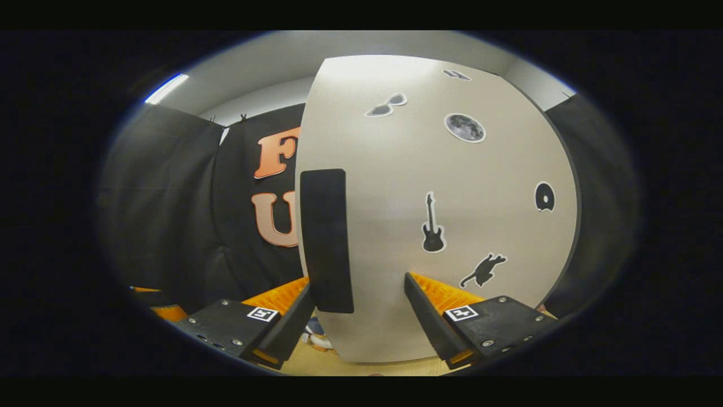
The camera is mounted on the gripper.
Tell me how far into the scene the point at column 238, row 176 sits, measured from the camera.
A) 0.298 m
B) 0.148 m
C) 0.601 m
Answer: C
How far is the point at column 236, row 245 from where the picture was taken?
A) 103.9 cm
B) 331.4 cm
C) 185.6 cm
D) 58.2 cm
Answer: D
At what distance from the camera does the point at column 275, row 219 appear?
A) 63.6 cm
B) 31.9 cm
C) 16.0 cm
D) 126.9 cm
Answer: A
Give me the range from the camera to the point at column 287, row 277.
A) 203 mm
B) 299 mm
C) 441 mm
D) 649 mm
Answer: D
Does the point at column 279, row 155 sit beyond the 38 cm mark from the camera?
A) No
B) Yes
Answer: B
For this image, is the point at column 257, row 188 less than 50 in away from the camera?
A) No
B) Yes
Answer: B
